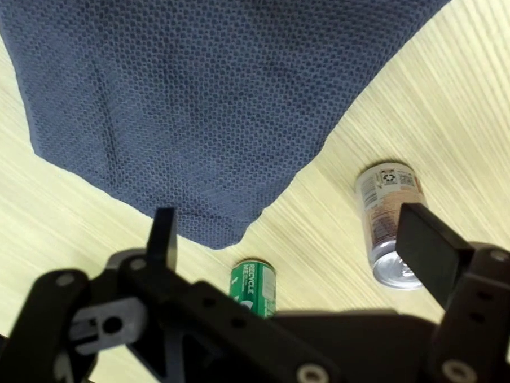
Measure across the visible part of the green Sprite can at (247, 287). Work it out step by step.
True size ≈ 5.4 cm
Edges: (229, 287), (275, 289)
Apparent size = √((275 - 229)² + (289 - 287)²) = 46 px
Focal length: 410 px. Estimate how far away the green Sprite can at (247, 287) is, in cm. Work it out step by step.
Depth = focal length × true size / apparent size = 410 × 5.4 / 46 = 48.1 cm
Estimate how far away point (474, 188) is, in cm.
39.1
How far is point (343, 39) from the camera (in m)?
0.290
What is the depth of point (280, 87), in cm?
31.4
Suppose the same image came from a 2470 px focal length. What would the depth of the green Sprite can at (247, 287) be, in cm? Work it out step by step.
Depth = focal length × true size / apparent size = 2470 × 5.4 / 46 = 290.0 cm
